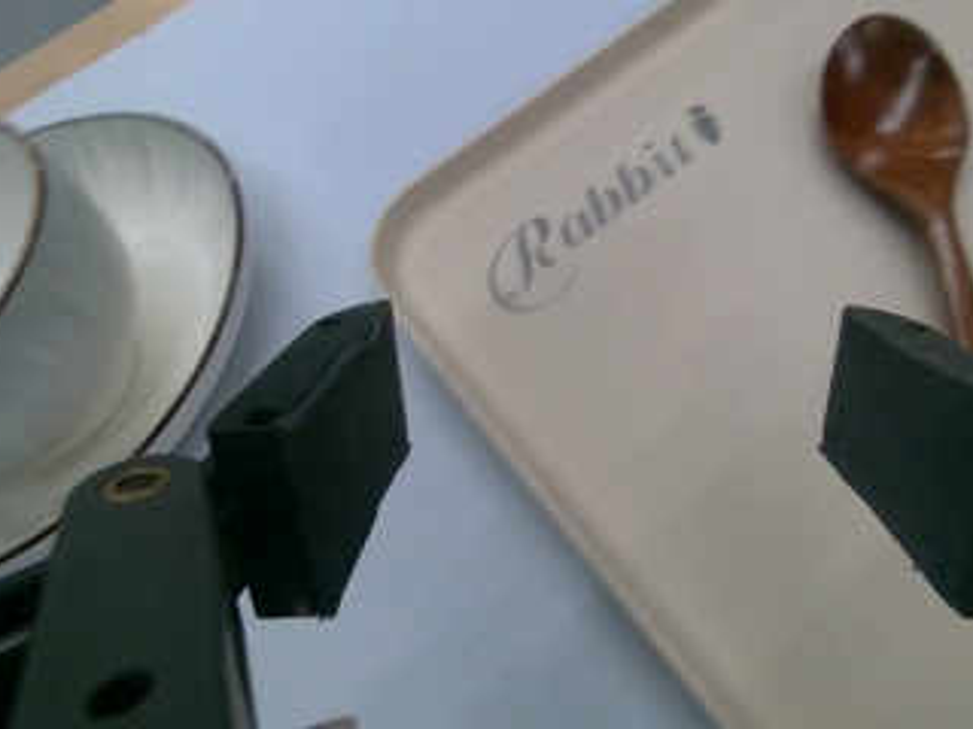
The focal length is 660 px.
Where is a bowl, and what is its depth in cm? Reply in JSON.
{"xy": [31, 293], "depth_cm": 15.8}
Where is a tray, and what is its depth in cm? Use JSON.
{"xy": [627, 256], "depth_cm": 21.0}
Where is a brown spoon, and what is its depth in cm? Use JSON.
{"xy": [895, 116], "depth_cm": 20.0}
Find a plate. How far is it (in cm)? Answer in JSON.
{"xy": [153, 171], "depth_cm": 25.6}
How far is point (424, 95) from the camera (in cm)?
27.3
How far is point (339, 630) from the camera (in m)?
0.173
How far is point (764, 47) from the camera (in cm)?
24.1
